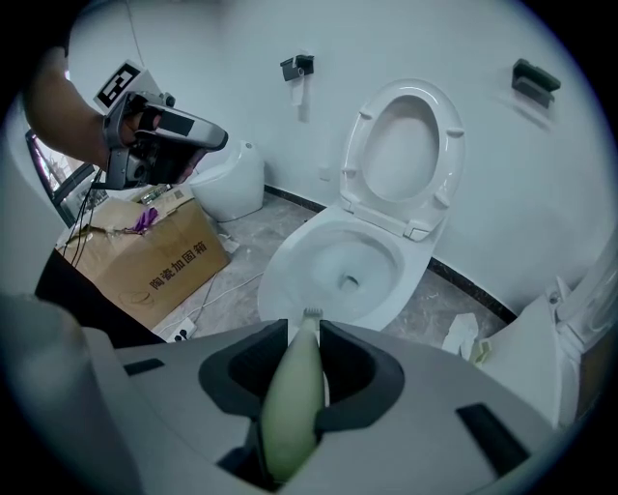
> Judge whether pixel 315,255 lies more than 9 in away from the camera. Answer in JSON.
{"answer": true}
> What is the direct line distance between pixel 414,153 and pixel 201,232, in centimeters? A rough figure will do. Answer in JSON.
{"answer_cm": 95}
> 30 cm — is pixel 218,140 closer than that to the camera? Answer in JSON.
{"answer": true}
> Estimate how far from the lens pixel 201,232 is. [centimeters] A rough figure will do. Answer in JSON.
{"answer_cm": 66}
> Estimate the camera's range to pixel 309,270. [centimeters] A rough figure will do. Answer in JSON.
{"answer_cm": 51}
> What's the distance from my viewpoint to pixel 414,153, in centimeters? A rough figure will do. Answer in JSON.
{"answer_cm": 32}
